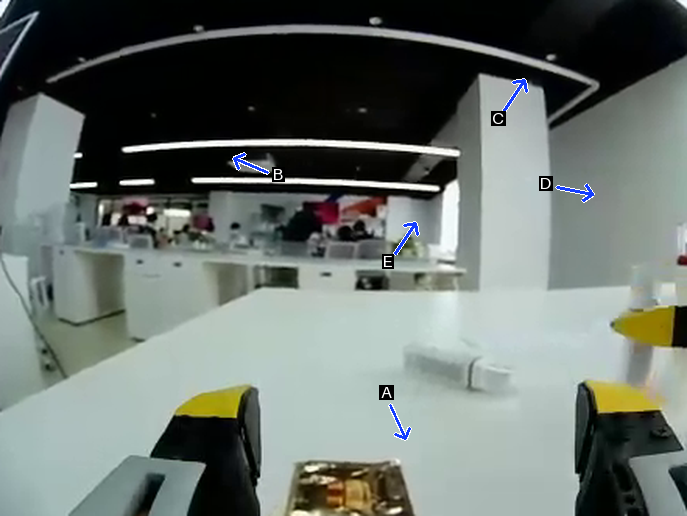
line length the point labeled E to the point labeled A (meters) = 4.93
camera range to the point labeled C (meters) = 2.59
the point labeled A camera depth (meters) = 0.21
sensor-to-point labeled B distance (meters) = 4.93
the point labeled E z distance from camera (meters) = 4.98
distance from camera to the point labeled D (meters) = 2.67
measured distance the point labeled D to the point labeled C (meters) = 1.41
